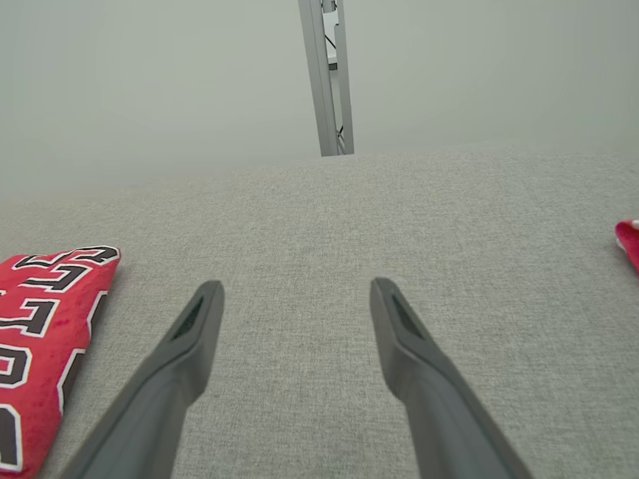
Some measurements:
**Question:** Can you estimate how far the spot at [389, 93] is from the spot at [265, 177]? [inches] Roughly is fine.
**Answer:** 15 inches

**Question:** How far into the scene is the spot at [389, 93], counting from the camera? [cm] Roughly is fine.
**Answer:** 66 centimeters

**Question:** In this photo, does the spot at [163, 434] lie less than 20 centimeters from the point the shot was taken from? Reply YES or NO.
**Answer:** YES

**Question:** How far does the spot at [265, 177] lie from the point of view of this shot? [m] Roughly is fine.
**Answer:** 0.40 meters

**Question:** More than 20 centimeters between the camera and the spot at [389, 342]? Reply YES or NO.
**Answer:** NO

